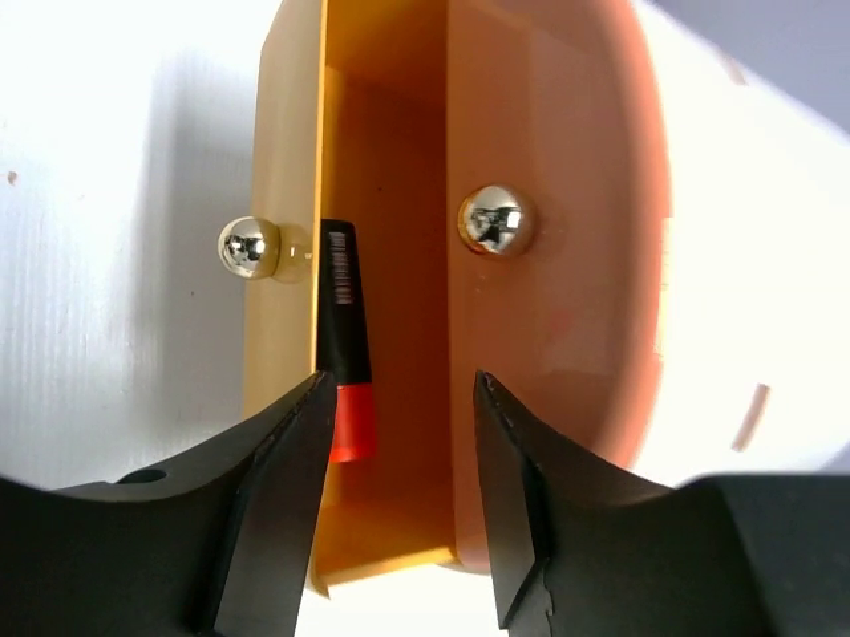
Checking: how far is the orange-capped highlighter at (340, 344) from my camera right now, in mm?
224
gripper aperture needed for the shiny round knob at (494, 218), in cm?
2.2
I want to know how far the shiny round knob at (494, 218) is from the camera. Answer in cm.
14.7
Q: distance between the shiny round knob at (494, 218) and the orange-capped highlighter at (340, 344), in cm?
10.3
